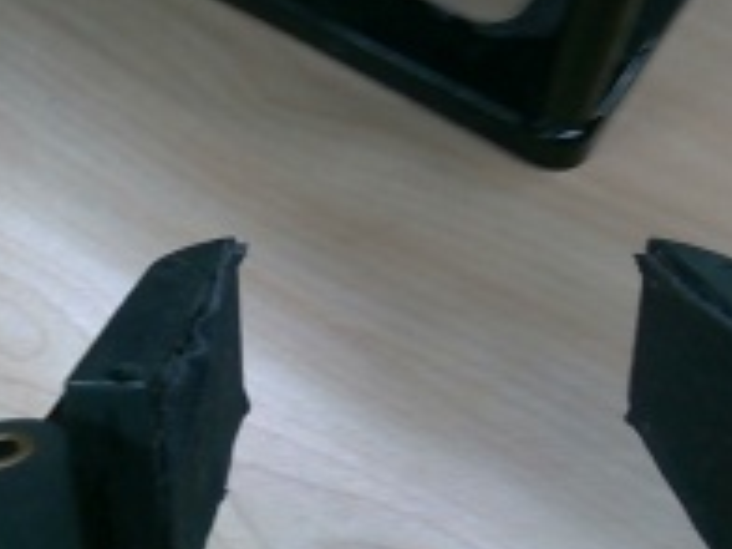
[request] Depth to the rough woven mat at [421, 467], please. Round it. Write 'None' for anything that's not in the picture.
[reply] None
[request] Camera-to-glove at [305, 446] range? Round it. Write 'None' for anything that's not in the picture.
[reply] None
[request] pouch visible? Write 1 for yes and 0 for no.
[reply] 0
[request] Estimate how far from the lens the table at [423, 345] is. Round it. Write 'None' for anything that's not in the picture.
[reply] 8 inches
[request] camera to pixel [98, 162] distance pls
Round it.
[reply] 9 inches
